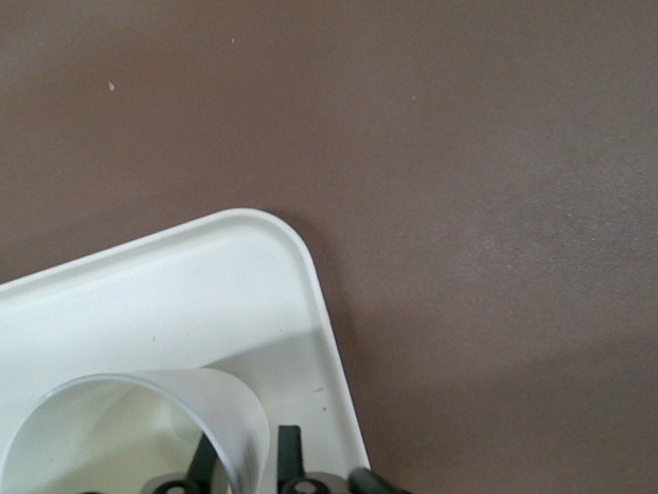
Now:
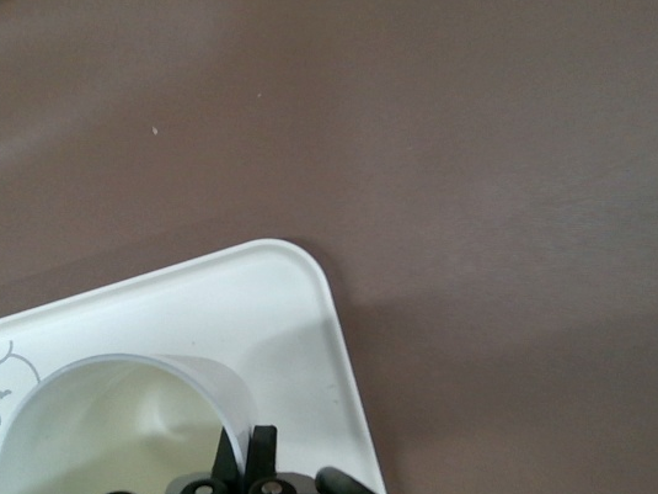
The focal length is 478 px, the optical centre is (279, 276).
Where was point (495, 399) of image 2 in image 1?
[522, 406]
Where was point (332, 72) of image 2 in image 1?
[320, 8]
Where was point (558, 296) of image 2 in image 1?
[602, 276]
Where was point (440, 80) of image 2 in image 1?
[452, 14]
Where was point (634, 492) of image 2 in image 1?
out of view
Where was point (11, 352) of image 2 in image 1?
out of view
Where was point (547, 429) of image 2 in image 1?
[590, 443]
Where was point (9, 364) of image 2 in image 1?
out of view
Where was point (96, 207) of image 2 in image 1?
[42, 177]
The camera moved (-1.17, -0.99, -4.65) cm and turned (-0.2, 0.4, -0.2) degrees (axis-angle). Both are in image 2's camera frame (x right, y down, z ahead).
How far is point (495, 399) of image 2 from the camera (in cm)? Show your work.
Same point in image 1: (522, 406)
Lens distortion: small
Corrected for the turn = (522, 406) rotated by (0.2, -0.4, 0.2) degrees = (517, 405)
Shift in x = 517 - 495 = 22 px
Pixels from centre = 517 - 279 = 238 px
Depth = (focal length × move right - pixels from centre × move ahead) / shift = (478 × (-1.17) - 238 × (-4.65)) / 22 = (-559.26 - (-1106.7)) / 22 = 547.44 / 22 = 24.9 cm
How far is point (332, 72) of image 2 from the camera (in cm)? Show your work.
Same point in image 1: (320, 8)
Lens distortion: small
Corrected for the turn = (320, 8) rotated by (0.2, -0.4, 0.2) degrees = (318, 6)
Shift in y = 6 - 72 = -66 px
Pixels from centre = 6 - 276 = -270 px
Depth = (focal length × move down - pixels from centre × move ahead) / shift = (478 × (-0.99) - (-270) × (-4.65)) / (-66) = (-473.22 - 1255.5) / (-66) = -1728.72 / (-66) = 26.2 cm
